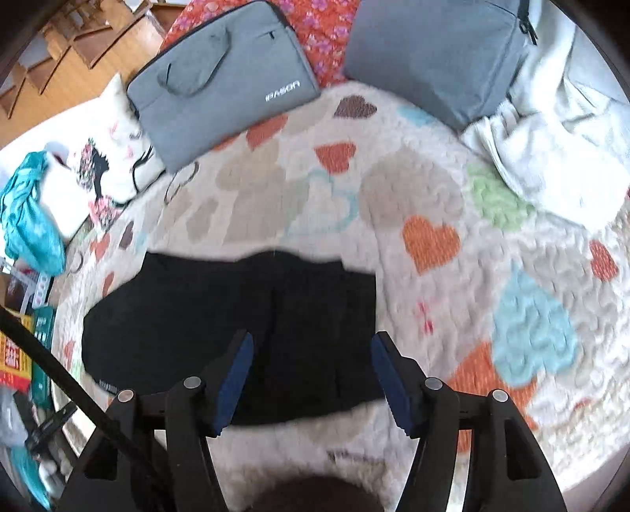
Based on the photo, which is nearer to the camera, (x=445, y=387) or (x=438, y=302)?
(x=445, y=387)

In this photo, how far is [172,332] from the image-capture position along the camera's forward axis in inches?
9.63

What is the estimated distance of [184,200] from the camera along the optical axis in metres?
0.377

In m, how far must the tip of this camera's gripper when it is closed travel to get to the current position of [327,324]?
0.056

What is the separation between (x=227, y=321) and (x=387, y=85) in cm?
41.0

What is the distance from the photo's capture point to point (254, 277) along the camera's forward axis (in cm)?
23.5

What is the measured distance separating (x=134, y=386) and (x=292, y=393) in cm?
24.2

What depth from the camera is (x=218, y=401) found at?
0.065 meters

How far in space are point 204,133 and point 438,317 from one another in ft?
1.675

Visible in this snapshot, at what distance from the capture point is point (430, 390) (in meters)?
0.067

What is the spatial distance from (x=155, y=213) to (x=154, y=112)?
0.237m

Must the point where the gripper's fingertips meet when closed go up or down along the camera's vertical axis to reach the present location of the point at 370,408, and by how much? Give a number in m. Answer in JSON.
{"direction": "down", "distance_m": 0.066}

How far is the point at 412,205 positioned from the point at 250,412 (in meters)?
0.243

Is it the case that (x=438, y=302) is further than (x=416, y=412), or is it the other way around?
(x=438, y=302)

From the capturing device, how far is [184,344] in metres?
0.231

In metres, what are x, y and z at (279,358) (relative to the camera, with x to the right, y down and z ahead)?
(-0.025, 0.070, 0.185)

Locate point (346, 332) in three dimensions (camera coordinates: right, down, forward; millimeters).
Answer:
(26, 46, 176)

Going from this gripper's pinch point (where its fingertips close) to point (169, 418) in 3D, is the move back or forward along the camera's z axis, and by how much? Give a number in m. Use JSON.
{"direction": "back", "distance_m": 0.077}

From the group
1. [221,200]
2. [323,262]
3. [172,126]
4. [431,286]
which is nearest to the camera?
[431,286]

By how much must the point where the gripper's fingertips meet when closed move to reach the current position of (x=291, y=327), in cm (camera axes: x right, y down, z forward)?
(-1.8, 0.9, 6.6)

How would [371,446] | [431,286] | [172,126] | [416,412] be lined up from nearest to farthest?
[416,412], [371,446], [431,286], [172,126]

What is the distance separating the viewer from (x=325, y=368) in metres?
0.168

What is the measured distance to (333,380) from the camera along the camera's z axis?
0.162m

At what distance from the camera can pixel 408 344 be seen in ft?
0.540

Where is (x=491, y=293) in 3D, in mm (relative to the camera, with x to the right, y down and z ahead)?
(141, 17, 151)

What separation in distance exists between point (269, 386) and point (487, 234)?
22.9 centimetres

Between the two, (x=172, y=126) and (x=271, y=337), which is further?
(x=172, y=126)
